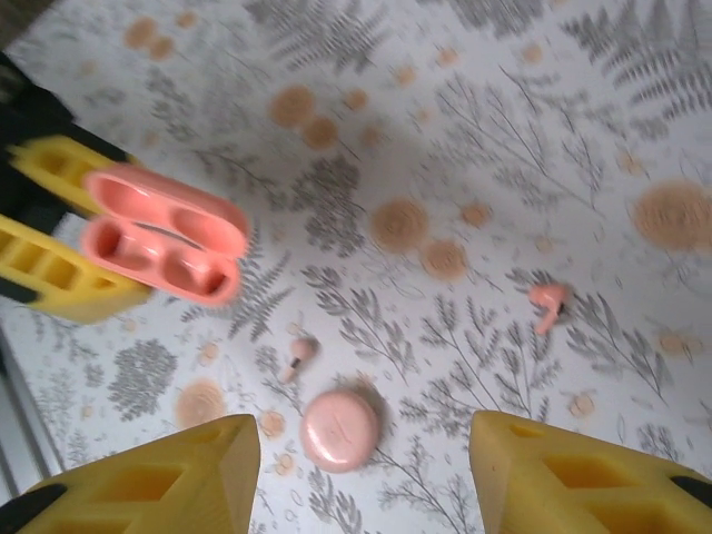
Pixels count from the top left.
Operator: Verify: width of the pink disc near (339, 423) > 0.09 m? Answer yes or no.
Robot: no
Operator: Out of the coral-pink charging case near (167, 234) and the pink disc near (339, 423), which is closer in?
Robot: I'd say the coral-pink charging case.
